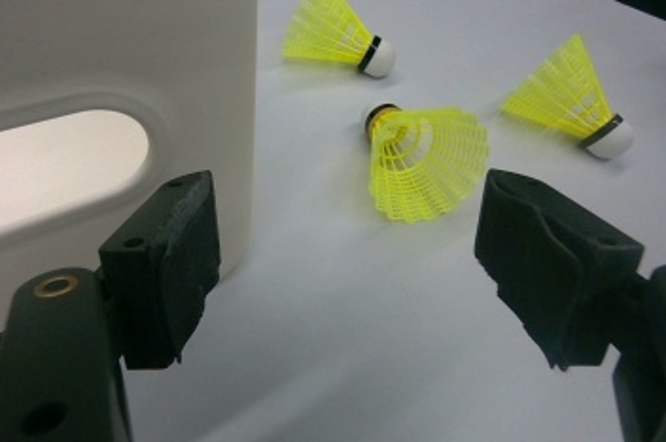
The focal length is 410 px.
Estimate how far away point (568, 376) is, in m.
0.175
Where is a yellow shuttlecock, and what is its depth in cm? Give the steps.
Position in the image: (557, 99)
Opposite edges: (538, 69), (616, 154)
Apparent size = sqrt((616 - 538)^2 + (154 - 69)^2) = 115 px
True size ≈ 7.6 cm
Depth = focal length * true size / apparent size = 410 * 7.6 / 115 = 27.1 cm
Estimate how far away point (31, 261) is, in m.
0.109
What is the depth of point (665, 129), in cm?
31.7
